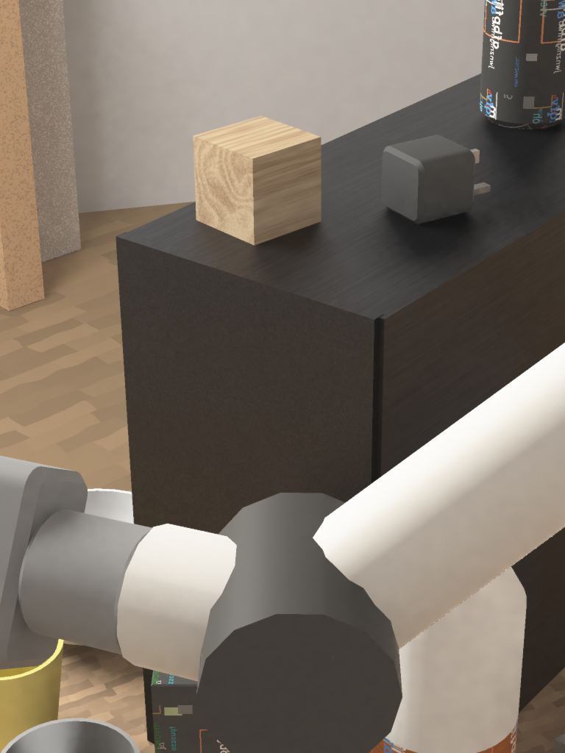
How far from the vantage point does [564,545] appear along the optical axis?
113.6 cm

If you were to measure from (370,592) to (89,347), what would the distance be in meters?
2.464

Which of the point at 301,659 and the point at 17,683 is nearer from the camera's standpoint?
the point at 301,659

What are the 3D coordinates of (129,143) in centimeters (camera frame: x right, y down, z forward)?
(-34.7, -52.7, 362.9)

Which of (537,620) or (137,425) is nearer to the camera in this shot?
(137,425)

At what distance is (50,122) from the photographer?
331.0 centimetres

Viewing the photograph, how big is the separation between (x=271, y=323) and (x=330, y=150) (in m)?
0.226

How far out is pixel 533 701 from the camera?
116.9 cm

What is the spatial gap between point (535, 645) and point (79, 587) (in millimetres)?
550

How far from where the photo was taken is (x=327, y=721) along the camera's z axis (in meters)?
0.637

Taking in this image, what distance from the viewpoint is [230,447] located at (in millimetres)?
962

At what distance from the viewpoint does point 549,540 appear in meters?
1.112

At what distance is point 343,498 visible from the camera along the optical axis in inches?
36.09

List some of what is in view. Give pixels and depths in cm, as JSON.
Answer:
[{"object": "block", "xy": [257, 179], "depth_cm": 92.5}]

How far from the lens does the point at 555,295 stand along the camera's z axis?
100.8 cm

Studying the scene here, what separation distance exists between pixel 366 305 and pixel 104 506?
1.647 ft

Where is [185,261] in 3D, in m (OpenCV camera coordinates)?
(-0.056, -0.066, 0.925)

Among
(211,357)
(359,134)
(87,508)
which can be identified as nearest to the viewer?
(211,357)
